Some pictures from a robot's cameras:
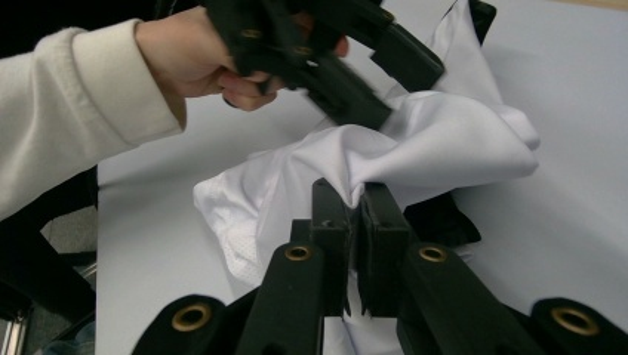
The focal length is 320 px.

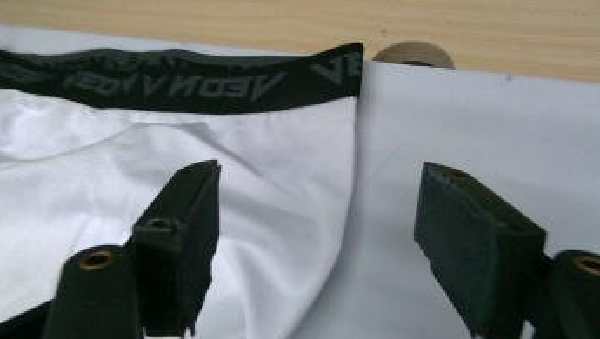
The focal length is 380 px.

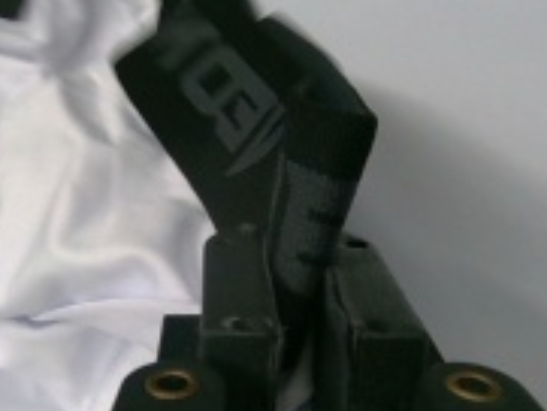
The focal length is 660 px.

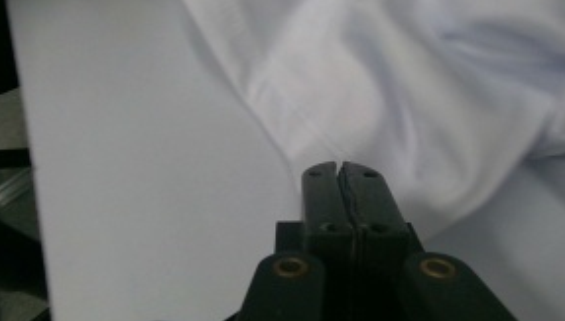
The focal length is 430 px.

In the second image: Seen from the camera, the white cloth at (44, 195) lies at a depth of 226 mm.
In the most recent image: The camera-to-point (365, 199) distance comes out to 84 mm.
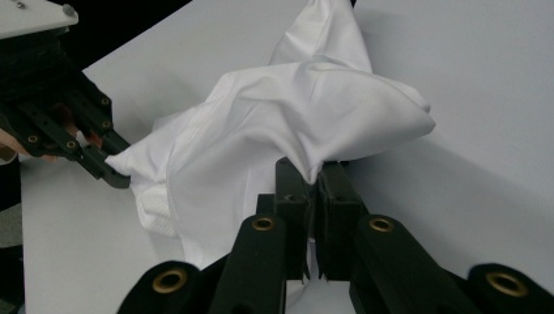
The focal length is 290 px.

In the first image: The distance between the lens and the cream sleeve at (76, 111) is 226 mm.
